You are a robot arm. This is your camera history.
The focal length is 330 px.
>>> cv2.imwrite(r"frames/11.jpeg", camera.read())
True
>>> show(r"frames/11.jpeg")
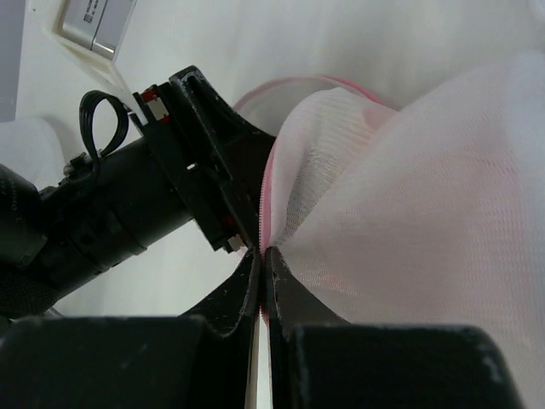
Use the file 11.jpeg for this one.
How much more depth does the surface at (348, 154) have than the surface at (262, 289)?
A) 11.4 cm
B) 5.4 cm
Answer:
A
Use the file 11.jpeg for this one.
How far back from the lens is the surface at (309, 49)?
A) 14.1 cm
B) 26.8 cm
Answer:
B
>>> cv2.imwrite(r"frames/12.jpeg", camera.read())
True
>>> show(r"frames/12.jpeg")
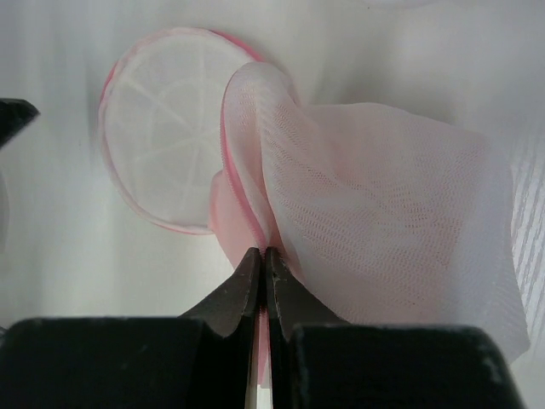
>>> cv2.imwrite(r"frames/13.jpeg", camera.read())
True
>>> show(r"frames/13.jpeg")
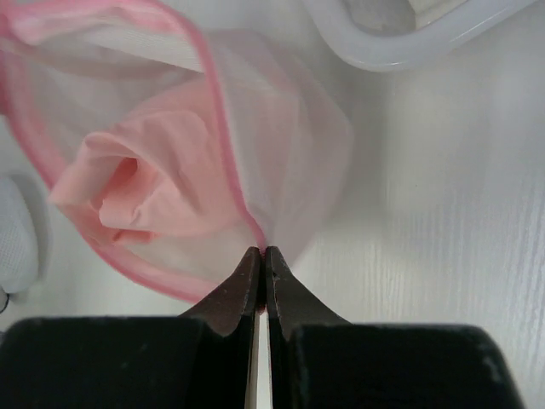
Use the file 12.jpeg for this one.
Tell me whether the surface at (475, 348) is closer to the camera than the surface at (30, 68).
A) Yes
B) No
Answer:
A
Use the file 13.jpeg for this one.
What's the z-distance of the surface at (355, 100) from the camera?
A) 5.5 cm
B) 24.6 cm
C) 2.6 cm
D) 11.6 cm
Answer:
B
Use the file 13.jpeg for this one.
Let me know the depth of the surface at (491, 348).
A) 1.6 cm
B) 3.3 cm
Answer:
B
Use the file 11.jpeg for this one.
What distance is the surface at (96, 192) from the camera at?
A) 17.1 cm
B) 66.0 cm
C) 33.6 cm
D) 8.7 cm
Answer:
A
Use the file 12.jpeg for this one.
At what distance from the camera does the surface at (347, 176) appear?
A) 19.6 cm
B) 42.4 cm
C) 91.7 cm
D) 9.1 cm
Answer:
A
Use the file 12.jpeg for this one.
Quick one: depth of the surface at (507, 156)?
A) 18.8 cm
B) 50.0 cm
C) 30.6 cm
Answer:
A
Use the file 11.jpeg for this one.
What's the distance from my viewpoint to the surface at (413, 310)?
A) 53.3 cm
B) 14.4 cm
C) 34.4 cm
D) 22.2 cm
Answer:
D
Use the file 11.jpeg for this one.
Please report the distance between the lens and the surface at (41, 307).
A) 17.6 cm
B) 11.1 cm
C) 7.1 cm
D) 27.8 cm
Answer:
A
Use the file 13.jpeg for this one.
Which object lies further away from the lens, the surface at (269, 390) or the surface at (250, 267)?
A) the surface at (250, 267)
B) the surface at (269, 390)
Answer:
A
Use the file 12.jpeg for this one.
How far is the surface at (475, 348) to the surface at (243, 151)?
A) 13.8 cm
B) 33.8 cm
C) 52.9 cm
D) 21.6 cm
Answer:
A
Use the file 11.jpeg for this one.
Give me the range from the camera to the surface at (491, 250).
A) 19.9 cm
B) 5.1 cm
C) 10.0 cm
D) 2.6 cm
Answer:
A
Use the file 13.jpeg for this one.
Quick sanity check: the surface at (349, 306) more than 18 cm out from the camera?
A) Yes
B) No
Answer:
A
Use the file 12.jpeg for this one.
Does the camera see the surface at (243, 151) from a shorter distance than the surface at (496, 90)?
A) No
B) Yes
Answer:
B
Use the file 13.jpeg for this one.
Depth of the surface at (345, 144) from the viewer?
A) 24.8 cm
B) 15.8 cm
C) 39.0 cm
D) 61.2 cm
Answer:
A
